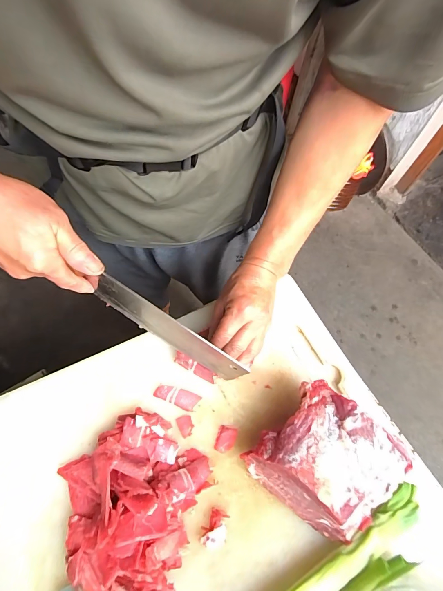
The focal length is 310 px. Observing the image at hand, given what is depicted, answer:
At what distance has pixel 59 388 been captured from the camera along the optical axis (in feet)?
1.242

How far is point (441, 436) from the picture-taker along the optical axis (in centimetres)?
109.0

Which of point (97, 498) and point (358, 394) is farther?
point (358, 394)

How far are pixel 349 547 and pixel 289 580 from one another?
70 millimetres

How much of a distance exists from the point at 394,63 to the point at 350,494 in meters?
0.386

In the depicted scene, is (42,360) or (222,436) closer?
(222,436)

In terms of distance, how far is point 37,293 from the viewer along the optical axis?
132.7cm

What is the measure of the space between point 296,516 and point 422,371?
3.672 ft

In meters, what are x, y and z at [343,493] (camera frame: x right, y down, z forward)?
(0.120, 0.196, 0.304)

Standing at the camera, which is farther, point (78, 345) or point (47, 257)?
point (78, 345)

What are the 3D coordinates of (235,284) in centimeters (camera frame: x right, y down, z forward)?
(1.7, -1.4, 37.1)

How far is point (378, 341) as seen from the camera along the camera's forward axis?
1.234 metres

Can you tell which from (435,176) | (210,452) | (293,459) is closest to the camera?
(293,459)

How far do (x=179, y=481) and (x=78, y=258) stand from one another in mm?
251

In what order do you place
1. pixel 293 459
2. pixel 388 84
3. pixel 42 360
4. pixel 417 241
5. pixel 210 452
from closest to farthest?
pixel 388 84, pixel 293 459, pixel 210 452, pixel 42 360, pixel 417 241

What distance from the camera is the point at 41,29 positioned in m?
0.176

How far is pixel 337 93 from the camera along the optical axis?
0.981 feet

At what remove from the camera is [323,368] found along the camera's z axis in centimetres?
42.1

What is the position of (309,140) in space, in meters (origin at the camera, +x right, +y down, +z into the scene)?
(0.093, -0.164, 0.326)

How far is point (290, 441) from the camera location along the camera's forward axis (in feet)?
1.034

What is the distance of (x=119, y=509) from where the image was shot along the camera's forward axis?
28.5cm

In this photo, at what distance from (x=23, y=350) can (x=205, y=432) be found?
43.65 inches

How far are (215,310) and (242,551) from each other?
0.259 meters
